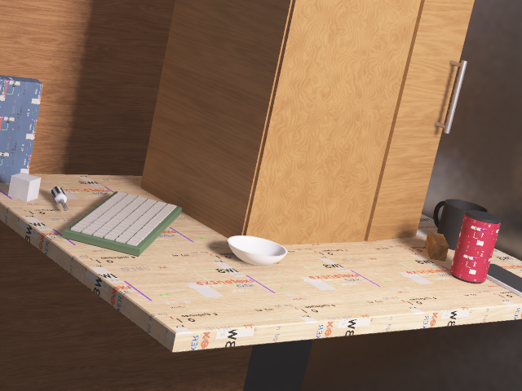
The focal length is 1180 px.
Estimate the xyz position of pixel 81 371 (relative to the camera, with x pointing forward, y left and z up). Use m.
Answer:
(2.737, 0.416, -0.408)

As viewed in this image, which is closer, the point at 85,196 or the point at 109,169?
the point at 85,196

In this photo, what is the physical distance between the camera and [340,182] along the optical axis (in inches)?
85.08

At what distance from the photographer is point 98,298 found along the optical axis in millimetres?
2699

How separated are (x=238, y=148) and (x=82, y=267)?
1.317 ft

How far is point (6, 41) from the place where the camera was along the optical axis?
2356 millimetres

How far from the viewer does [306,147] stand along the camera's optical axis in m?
2.079

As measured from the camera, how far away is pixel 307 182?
210.8 centimetres

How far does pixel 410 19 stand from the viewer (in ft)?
7.015

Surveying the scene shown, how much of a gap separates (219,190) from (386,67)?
1.235 feet

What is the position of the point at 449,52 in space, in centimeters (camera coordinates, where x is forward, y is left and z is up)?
(224.3, -35.8, 27.3)

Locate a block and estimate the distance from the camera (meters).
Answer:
(24, 186), 2.049 meters

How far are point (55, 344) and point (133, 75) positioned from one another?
2.094ft

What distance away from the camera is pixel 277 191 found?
6.790 ft

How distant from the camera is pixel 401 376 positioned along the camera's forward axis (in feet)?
8.644

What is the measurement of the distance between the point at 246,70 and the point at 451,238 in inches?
22.58

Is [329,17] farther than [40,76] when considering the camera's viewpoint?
No

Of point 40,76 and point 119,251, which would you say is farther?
point 40,76
